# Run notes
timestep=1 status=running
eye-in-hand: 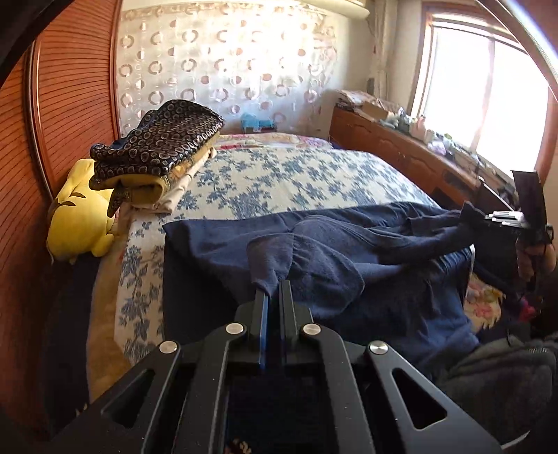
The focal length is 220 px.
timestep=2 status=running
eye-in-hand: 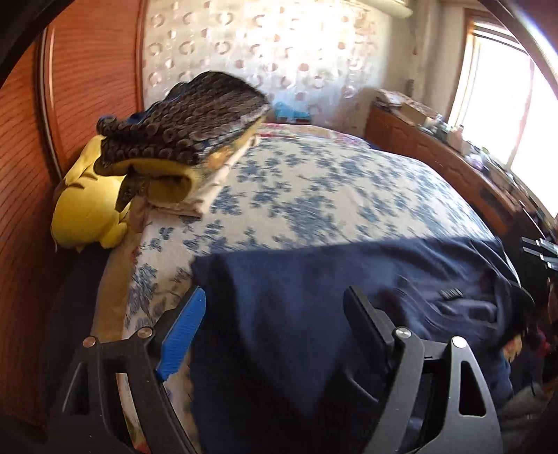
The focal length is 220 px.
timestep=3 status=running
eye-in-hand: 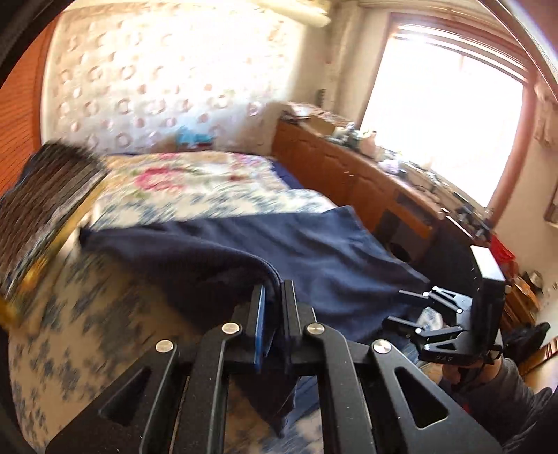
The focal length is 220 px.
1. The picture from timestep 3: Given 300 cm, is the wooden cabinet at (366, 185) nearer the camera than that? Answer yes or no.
yes
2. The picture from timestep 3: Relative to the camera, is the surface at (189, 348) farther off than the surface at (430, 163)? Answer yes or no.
no
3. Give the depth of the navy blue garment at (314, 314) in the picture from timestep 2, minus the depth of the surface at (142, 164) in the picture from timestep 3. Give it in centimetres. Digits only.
-89.1
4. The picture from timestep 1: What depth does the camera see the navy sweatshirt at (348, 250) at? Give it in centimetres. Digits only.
16.8
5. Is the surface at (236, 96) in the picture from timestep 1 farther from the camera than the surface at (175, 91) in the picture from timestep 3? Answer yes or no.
yes
